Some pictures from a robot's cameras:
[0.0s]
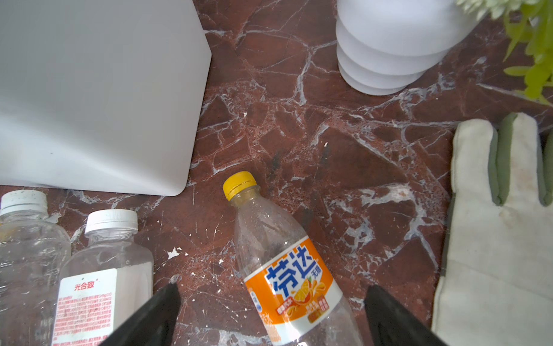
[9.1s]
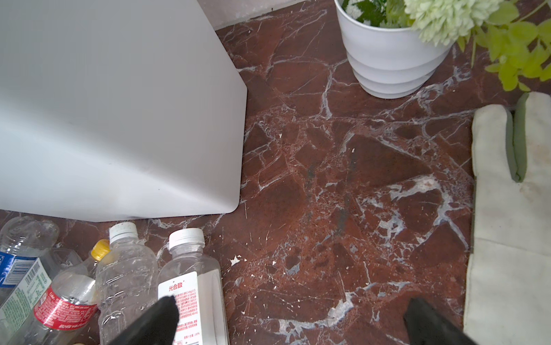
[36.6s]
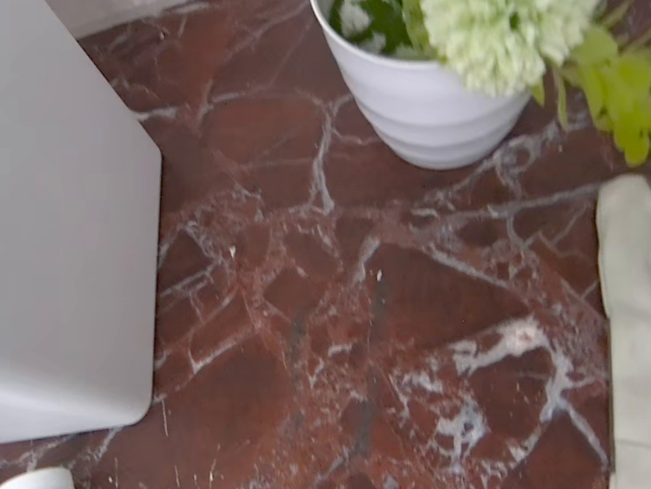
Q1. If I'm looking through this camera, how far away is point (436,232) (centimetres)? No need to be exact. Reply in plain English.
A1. I'd estimate 33 cm.

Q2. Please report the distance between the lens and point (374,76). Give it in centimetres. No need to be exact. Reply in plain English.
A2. I'd estimate 26 cm.

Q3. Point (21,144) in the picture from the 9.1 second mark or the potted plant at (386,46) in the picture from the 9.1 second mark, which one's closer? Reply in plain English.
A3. The nearer one is point (21,144) in the picture from the 9.1 second mark.

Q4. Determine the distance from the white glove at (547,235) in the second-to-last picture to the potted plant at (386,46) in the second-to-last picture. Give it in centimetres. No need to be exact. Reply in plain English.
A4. Best guess: 21 cm.

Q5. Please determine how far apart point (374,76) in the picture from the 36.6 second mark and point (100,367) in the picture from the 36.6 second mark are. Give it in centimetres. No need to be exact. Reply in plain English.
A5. It comes to 20 cm.

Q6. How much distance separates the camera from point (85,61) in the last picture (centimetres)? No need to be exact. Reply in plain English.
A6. Depth: 32 cm.

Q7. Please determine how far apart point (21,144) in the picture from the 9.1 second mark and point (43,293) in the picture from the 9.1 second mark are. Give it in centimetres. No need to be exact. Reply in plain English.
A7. My estimate is 27 cm.

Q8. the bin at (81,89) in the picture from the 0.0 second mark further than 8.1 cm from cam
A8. Yes.

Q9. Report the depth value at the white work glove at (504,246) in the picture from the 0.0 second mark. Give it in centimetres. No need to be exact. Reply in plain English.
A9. About 18 cm from the camera.

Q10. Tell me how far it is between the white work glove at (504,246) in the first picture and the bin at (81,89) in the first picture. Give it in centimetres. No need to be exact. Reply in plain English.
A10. Just about 32 cm.

